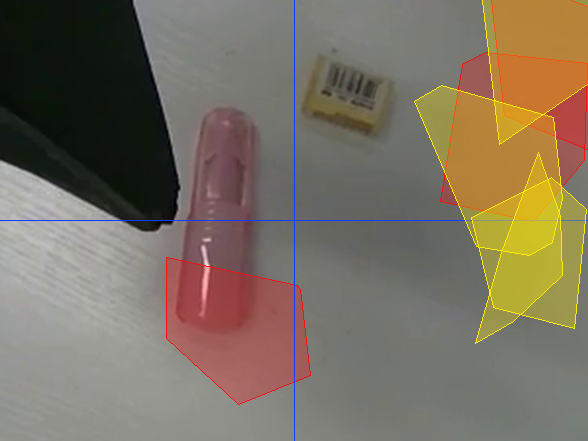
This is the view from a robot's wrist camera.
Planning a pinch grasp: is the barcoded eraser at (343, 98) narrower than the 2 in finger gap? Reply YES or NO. YES
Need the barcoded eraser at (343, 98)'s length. 1.3 in
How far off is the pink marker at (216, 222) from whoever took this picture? 11.5 in
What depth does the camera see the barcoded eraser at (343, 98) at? 11.9 in
